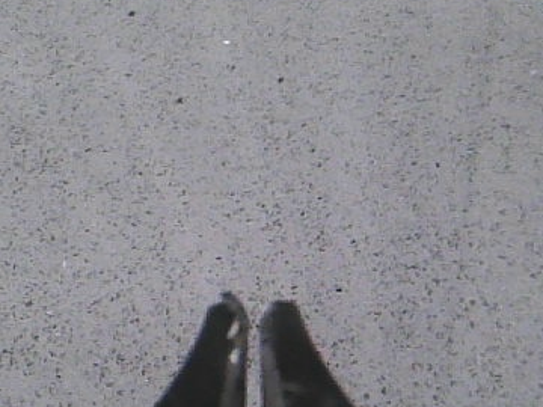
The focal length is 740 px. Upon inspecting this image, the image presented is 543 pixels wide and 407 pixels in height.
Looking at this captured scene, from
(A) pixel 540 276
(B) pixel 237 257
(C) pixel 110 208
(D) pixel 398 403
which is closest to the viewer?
(D) pixel 398 403

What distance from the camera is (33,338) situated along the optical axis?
342 millimetres

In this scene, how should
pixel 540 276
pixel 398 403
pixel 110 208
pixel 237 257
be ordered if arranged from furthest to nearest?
pixel 110 208 → pixel 237 257 → pixel 540 276 → pixel 398 403

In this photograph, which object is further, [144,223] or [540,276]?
[144,223]

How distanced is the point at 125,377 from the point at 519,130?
0.225 metres

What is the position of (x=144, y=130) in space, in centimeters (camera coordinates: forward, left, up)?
(40.9, 7.1, 4.1)

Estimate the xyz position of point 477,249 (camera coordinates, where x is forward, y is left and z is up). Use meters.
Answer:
(0.341, -0.093, -0.020)

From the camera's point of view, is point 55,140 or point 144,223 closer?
point 144,223

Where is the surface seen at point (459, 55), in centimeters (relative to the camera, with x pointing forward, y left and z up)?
(41.2, -10.5, 8.3)

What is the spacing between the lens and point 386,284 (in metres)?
0.336

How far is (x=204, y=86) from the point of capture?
424 millimetres

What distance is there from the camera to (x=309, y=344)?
9.7 centimetres

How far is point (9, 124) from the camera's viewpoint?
426mm

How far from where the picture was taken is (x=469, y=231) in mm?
347

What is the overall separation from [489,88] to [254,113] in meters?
0.127

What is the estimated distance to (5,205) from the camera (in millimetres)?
391

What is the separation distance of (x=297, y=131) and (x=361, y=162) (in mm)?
40

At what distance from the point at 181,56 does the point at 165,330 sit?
18.0cm

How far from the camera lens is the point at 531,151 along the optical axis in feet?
1.208

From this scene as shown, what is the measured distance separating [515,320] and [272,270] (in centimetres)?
10.7

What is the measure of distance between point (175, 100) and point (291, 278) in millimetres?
137

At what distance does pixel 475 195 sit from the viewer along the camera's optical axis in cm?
35.8

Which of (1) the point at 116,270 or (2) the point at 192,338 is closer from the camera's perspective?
(2) the point at 192,338
